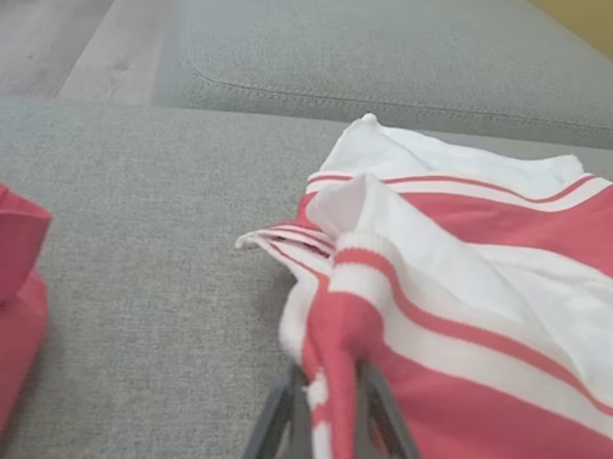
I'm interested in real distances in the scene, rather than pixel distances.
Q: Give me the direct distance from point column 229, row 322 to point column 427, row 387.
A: 11cm
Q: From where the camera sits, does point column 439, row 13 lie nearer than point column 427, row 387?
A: no
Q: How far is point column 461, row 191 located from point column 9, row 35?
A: 160cm
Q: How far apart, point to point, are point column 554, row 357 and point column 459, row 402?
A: 3cm
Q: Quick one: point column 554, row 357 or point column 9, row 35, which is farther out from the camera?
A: point column 9, row 35
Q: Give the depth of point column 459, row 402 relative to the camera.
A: 12cm
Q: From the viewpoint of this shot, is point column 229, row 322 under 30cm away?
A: yes
